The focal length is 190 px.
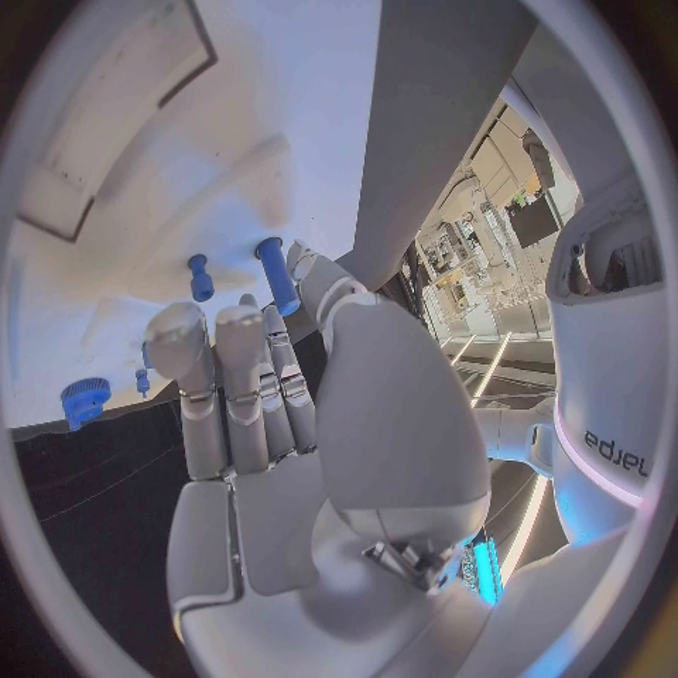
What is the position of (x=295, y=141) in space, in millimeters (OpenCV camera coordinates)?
(-18, -79, 75)

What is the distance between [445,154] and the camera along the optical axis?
14.3 cm

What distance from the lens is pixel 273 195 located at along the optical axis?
0.097m

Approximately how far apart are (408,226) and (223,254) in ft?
0.916

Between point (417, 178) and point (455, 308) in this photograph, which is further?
point (455, 308)

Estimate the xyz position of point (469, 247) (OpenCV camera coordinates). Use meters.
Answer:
(2.324, -1.219, 2.580)

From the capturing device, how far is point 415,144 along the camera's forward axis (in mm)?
116

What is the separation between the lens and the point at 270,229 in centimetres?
12.0

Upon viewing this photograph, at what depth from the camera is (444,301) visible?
3.028m

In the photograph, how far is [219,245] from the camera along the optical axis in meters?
0.100

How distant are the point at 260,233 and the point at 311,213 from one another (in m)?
0.042

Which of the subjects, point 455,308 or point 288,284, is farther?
point 455,308

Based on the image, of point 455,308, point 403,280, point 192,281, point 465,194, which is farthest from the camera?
point 455,308

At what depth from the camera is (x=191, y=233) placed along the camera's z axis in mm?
79

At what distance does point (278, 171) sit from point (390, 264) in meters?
0.408

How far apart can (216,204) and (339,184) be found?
0.280 feet

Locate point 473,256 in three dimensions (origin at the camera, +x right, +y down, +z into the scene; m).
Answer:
(2.363, -1.089, 2.538)

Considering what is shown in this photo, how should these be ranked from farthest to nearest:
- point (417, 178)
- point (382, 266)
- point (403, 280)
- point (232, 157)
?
point (403, 280) > point (382, 266) > point (417, 178) > point (232, 157)

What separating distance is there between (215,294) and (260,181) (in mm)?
87

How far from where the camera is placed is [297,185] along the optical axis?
0.334 feet

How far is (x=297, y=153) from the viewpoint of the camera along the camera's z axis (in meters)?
0.082

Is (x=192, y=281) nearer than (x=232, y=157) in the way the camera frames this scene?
No

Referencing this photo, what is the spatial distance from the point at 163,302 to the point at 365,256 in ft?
0.882
